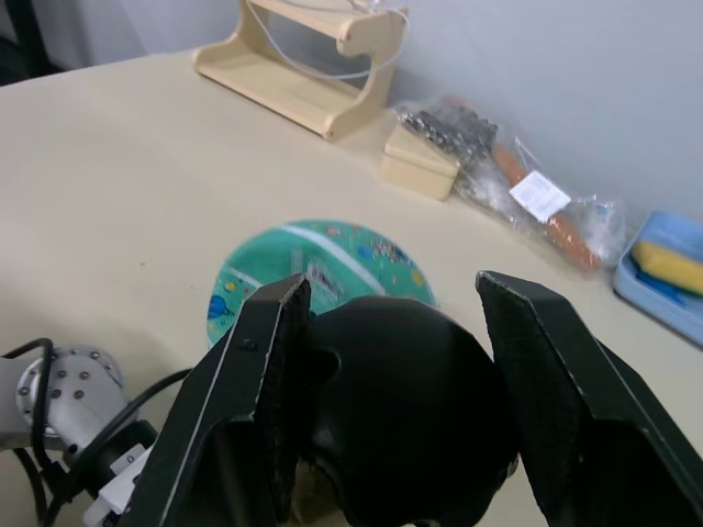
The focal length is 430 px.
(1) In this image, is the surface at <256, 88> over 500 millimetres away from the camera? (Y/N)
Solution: Y
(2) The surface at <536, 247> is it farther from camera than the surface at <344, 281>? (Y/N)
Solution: Y
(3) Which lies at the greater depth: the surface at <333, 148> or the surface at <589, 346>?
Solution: surface at <333, 148>
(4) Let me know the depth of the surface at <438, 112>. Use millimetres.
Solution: 645
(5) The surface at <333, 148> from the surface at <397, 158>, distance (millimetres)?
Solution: 109
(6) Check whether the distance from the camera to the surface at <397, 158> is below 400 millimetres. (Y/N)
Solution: N
